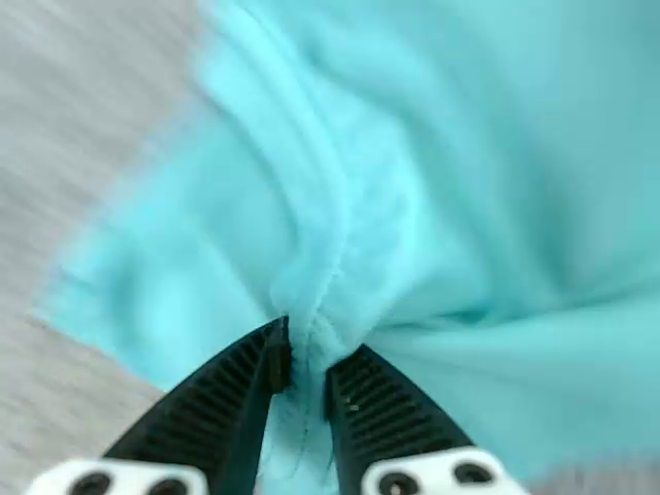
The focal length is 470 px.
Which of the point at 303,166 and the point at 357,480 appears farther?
the point at 303,166

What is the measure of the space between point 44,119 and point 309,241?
0.258ft

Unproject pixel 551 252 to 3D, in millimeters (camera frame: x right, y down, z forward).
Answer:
(68, 3, 139)

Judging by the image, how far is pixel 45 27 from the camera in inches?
4.57

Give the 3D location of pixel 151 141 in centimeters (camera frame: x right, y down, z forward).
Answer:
(-4.6, -2.8, 13.0)

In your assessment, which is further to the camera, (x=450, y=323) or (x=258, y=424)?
(x=450, y=323)

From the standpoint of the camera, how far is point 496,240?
0.137 m

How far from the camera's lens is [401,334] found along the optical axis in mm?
144

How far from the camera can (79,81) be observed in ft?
0.401

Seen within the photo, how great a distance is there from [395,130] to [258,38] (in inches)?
1.66

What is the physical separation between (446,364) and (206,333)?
0.248 feet

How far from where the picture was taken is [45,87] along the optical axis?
123 mm

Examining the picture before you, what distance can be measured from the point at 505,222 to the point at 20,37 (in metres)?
0.137

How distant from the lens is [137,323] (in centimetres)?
14.6

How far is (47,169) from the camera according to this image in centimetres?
13.3

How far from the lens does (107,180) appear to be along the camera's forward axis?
0.135m

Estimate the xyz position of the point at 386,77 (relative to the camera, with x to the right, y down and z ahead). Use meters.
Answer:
(0.018, -0.043, 0.123)

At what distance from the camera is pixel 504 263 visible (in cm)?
13.9

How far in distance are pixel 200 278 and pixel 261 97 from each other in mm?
56

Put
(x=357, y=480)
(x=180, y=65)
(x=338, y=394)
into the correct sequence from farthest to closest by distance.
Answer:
(x=180, y=65) → (x=338, y=394) → (x=357, y=480)

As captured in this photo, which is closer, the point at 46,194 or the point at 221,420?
the point at 221,420

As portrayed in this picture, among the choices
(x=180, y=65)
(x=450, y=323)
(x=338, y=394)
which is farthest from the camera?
(x=450, y=323)
